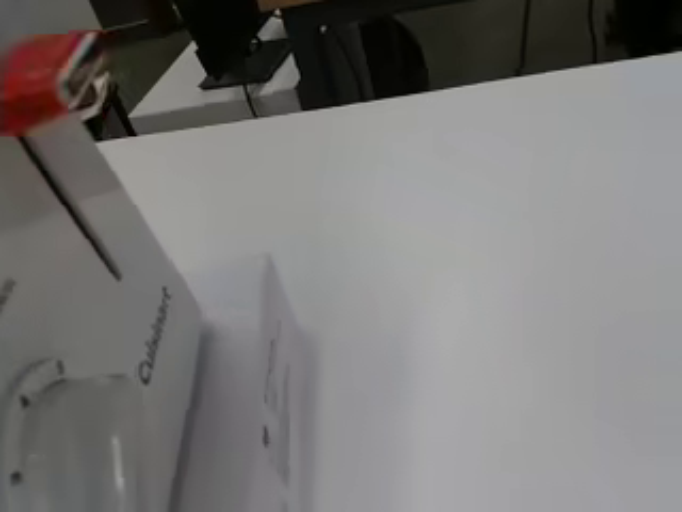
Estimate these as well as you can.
What is the depth value of the toaster @ column 73, row 353?
[1] 44 millimeters
[2] 112 millimeters
[3] 180 millimeters
[4] 70 millimeters

3

is the surface at column 418, row 483 closer than 200 millimeters to the camera
[1] No
[2] Yes

1

Is the surface at column 258, row 50 nearer to the point the photo was taken from than the surface at column 69, row 212?
[1] No
[2] Yes

1

Tell me the distance between the camera and the surface at column 606, row 169.
[1] 384 millimeters
[2] 79 millimeters
[3] 175 millimeters

1

Please tell me whether the surface at column 574, row 286 or the surface at column 126, row 404 is farther from the camera.
[1] the surface at column 574, row 286
[2] the surface at column 126, row 404

1

How far is it from the surface at column 312, row 186 over to the toaster @ column 73, row 353?
[1] 495 millimeters
[2] 289 millimeters

2

how far is the surface at column 258, row 50 from the surface at column 606, row 169 in real life
[1] 591 millimeters
[2] 1150 millimeters

2

